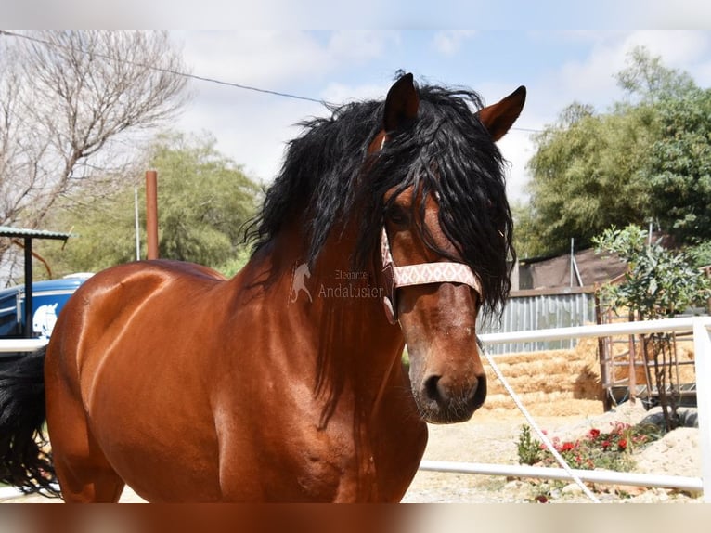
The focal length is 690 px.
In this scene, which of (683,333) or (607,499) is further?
(683,333)

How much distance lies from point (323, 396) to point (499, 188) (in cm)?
67

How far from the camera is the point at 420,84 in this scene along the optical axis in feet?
6.38

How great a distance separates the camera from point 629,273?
7.33 metres

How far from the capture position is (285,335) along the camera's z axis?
1847 mm

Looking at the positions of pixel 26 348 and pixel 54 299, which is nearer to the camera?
pixel 26 348

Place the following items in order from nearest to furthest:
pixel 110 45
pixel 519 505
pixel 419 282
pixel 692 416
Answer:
1. pixel 419 282
2. pixel 519 505
3. pixel 692 416
4. pixel 110 45

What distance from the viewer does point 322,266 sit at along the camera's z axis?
187 centimetres

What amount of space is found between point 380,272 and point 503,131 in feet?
1.82

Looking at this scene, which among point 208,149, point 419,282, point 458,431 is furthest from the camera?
point 208,149

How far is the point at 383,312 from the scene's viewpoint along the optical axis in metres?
1.77

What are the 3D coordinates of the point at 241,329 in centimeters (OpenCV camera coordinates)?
(-32, 17, 193)

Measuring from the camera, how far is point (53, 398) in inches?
115

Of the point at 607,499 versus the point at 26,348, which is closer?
the point at 26,348

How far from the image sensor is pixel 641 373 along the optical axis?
8.50 metres

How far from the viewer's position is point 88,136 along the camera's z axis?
1606 cm

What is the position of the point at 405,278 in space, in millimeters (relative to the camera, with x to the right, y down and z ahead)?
(112, 26, 1570)

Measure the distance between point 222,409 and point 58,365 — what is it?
54.1 inches

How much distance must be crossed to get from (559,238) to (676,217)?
5.39 m

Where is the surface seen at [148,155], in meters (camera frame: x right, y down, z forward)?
(-5.55, -2.97, 18.58)

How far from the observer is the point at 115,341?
268cm

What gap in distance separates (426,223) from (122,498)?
4.44 metres

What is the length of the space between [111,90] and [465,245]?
1634 cm
